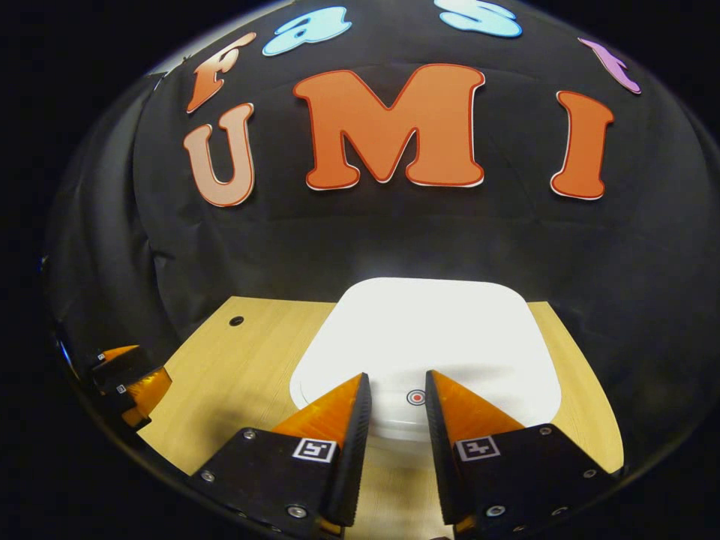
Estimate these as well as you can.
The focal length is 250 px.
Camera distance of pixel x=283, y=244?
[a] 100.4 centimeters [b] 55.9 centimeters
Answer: b
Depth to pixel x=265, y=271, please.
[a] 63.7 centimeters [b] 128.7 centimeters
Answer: a
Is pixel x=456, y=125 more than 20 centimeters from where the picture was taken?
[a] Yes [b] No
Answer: a
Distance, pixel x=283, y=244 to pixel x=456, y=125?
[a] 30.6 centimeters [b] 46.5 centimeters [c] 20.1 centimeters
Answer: b
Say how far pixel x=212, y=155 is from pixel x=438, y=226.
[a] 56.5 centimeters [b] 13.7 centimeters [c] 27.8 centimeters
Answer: a
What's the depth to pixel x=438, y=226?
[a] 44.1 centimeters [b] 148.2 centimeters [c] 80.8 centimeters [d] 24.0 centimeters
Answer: a
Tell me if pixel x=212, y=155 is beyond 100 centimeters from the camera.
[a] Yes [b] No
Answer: b
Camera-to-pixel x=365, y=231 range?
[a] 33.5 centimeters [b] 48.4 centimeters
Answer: b
